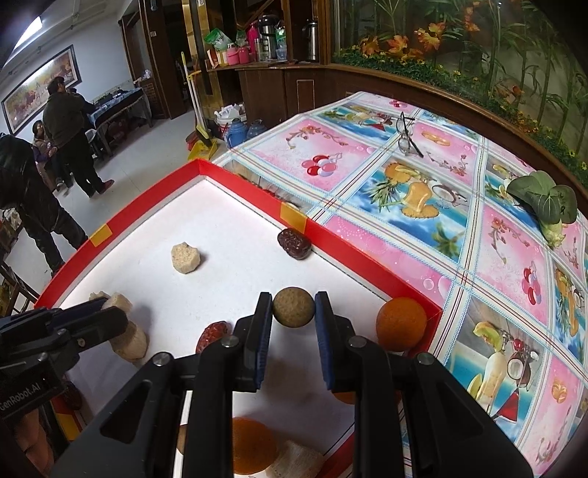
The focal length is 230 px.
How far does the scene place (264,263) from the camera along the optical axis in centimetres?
15.8

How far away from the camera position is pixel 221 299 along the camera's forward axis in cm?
14.2

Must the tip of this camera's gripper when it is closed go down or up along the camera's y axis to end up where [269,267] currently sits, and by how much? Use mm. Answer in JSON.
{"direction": "up", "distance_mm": 19}

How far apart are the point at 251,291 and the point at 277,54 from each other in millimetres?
1516

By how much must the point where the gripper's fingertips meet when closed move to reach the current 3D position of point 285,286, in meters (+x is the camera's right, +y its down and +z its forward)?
(-0.005, -0.008, 0.018)

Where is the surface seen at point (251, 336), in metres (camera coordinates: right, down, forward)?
(-0.015, 0.036, 0.080)

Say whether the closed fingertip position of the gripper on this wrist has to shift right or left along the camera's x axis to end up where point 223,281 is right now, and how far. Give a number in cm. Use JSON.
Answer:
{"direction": "left", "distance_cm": 4.7}

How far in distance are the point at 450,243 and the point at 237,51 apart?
5.515 ft

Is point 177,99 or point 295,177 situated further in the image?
point 177,99

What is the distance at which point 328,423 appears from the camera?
9.3 cm

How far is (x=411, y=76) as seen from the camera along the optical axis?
28.53 inches

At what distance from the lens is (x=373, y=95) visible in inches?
15.06

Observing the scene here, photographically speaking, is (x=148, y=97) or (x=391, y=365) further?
(x=148, y=97)

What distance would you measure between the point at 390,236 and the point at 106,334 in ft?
0.700

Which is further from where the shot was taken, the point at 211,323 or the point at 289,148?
the point at 289,148

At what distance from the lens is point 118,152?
7.177ft

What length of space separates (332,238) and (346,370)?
0.090 meters

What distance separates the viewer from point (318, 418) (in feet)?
0.313

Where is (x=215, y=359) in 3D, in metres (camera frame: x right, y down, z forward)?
(-0.026, 0.039, 0.066)

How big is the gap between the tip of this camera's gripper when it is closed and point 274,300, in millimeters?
16

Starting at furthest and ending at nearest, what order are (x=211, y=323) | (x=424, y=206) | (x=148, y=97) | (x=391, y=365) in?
(x=148, y=97)
(x=424, y=206)
(x=211, y=323)
(x=391, y=365)

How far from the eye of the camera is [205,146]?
168.1cm

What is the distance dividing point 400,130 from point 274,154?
8.31 inches

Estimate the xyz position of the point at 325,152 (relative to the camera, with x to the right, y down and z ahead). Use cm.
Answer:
(4.1, -11.0, 26.0)

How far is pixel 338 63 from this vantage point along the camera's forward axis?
0.911m

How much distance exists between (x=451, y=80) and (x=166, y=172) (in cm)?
204.7

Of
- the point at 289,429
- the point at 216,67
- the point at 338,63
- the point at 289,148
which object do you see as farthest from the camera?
the point at 216,67
